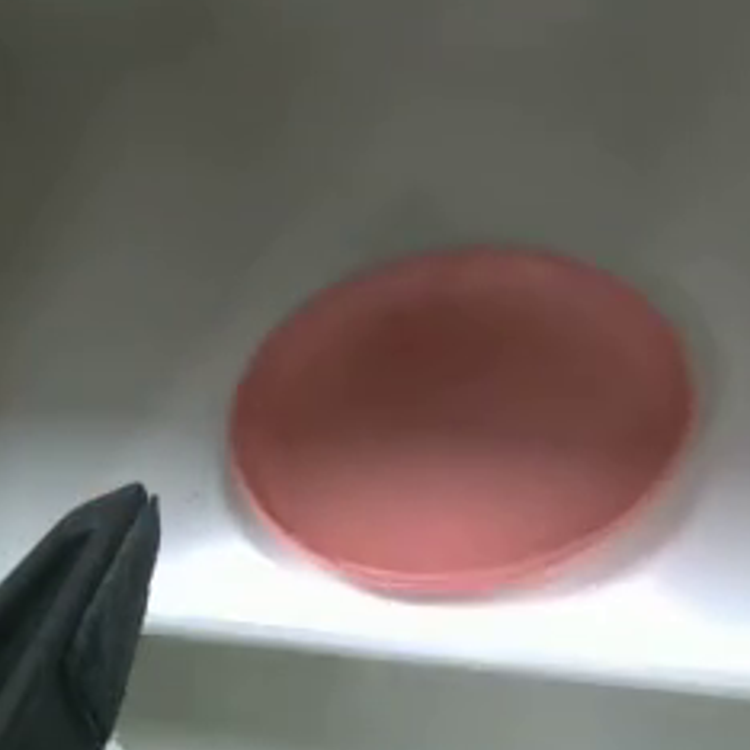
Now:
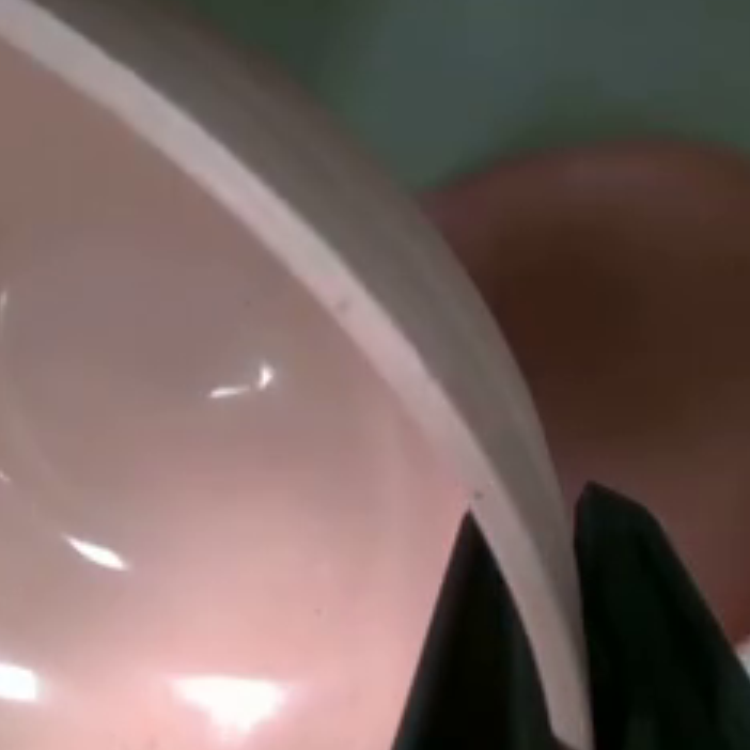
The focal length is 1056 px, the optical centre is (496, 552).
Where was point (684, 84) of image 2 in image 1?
[609, 228]
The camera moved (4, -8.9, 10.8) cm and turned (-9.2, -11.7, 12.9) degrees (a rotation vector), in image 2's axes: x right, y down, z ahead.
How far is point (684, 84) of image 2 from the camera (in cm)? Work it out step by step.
Match in image 1: (609, 228)
Lens distortion: small
Corrected for the turn = (609, 228) rotated by (9.2, 11.7, -12.9) degrees = (744, -30)
Shift in y = -30 - 84 = -114 px
Pixels from centre = -30 - 552 = -582 px
Depth = (focal length * move down - pixels from centre * move ahead) / shift = (1056 * (-8.9) - (-582) * 10.8) / (-114) = (-9398.4 - (-6285.6)) / (-114) = -3112.8 / (-114) = 27.3 cm
